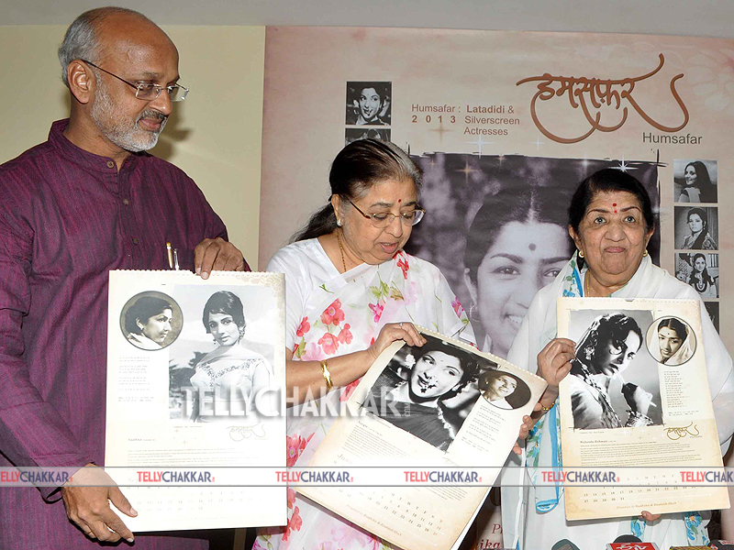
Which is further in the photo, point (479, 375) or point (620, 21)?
point (620, 21)

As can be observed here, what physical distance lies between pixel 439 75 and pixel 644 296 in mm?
2165

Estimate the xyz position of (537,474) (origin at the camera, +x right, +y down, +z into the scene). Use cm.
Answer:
(60, 71, 236)

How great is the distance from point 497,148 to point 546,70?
1.85 ft

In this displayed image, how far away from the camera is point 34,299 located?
1.76 meters

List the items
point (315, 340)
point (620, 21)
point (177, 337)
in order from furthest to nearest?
point (620, 21)
point (315, 340)
point (177, 337)

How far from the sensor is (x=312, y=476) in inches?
70.6

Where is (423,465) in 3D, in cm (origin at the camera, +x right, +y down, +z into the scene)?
(15, 52, 182)

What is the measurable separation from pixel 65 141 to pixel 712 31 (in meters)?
3.71

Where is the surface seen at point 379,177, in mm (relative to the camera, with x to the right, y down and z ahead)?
(40, -314, 2139)

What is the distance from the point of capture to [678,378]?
6.44ft

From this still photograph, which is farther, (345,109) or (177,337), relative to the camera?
(345,109)

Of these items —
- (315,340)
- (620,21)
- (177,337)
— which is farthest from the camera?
(620,21)

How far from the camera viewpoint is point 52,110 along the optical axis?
399 cm

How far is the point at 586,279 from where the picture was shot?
2484 millimetres

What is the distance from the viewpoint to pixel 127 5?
146 inches

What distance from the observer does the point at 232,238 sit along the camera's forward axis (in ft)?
13.1

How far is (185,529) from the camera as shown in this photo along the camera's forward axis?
167 centimetres

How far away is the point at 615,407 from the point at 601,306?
30 centimetres

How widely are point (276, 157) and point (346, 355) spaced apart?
217 centimetres

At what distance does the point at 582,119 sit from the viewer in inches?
157

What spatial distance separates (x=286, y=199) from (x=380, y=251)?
1846mm

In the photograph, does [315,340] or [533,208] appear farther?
[533,208]
